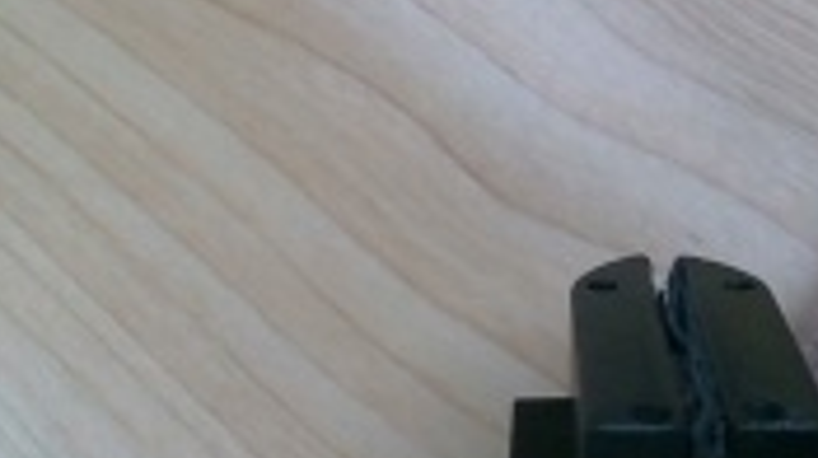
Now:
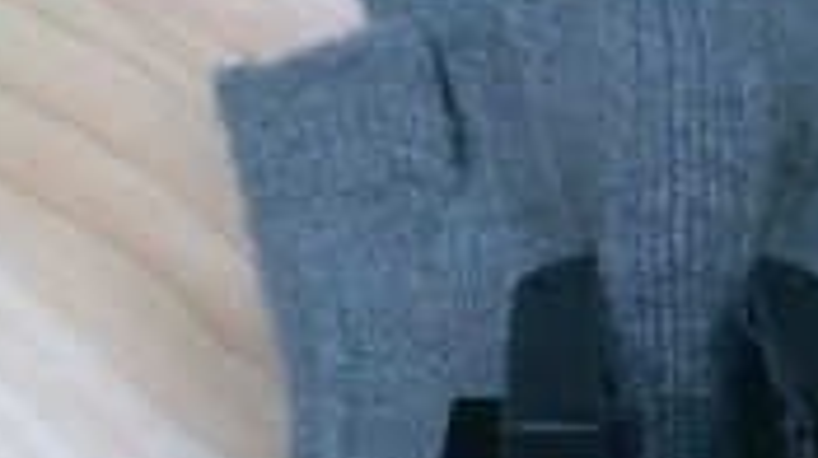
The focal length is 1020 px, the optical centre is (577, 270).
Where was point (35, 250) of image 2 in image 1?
[223, 71]
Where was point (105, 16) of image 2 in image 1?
out of view
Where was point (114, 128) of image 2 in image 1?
out of view
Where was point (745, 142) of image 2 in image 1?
moved
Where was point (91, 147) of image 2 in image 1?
out of view
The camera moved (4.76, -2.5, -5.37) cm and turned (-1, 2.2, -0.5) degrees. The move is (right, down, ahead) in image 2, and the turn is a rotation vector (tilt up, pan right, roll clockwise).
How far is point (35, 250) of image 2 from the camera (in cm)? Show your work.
Match in image 1: (223, 71)
Lens distortion: small
With the camera's turn undone = (223, 71) rotated by (1, -2.2, 0.5) degrees = (179, 46)
Parallax in y = 46 - 250 = -204 px
Pixels from centre = 46 - 270 = -224 px
Depth = (focal length × move down - pixels from centre × move ahead) / parallax = (1020 × (-2.5) - (-224) × (-5.37)) / (-204) = (-2550 - 1202.88) / (-204) = -3752.88 / (-204) = 18.4 cm
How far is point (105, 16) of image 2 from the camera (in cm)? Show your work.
Match in image 1: out of view, so can't triangulate
Depth by eye ≈ 19.8 cm
